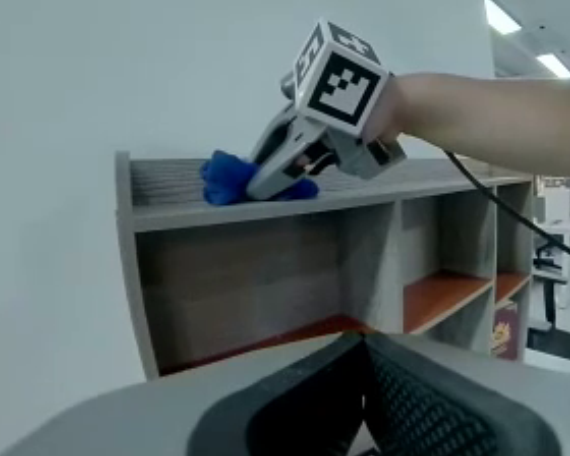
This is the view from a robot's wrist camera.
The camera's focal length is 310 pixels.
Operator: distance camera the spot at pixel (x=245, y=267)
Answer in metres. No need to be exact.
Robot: 0.44 m
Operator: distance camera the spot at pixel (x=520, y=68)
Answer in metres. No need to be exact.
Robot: 3.20 m
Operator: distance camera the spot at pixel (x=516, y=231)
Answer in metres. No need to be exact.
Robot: 0.70 m
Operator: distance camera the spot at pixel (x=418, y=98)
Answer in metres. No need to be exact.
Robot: 0.26 m
